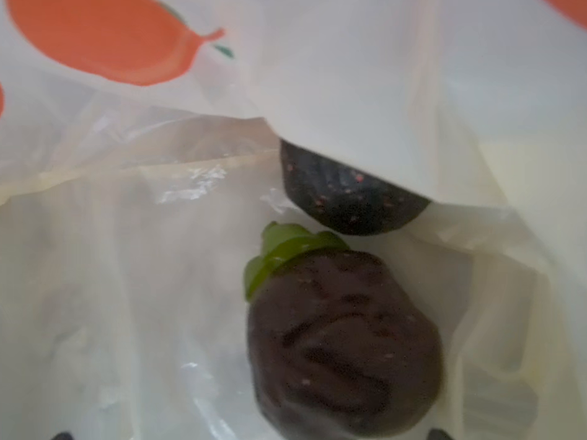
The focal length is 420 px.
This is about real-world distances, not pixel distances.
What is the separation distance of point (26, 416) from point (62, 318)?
0.156 feet

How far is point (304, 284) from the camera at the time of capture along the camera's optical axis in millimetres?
130

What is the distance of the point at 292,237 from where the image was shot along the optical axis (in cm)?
14.9

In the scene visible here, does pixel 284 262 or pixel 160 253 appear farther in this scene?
pixel 160 253

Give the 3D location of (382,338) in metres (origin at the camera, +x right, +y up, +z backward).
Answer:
(0.025, -0.032, -0.124)

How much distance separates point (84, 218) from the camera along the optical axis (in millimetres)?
196

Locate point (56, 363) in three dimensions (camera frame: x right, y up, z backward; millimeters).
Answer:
(-115, -65, -190)

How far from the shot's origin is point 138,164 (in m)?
0.193

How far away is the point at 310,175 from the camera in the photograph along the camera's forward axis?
0.127 m

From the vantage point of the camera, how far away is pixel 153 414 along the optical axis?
0.177m

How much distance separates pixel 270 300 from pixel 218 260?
0.055 meters

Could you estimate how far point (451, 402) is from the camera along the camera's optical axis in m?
0.155

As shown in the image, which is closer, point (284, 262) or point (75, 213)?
point (284, 262)

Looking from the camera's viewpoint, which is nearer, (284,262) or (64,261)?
(284,262)

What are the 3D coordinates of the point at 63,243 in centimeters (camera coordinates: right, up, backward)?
(-11.5, -1.1, -19.6)

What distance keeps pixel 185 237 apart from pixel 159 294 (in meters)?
0.027

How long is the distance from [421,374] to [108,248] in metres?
0.145

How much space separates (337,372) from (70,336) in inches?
5.45

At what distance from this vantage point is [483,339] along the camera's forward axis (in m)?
0.155

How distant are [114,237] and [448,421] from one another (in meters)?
0.156

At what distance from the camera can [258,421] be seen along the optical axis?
168mm
